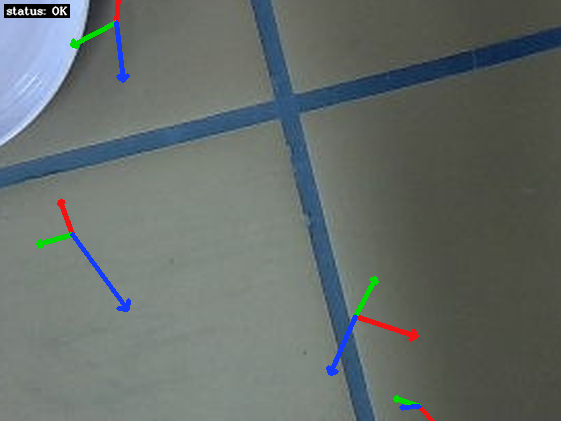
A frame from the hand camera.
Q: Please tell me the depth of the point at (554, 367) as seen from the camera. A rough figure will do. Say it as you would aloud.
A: twenty inches
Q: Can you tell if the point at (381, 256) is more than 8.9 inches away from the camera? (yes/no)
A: yes
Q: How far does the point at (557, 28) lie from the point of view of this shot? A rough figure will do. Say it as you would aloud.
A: nineteen inches
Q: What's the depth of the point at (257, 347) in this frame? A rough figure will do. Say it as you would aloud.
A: twenty inches
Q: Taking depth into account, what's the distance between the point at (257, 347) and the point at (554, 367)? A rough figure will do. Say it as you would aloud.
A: six inches
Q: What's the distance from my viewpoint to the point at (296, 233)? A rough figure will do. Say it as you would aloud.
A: twenty inches
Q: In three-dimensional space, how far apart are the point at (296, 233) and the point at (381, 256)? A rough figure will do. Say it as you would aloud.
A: two inches
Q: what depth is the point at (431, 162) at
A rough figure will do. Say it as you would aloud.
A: nineteen inches
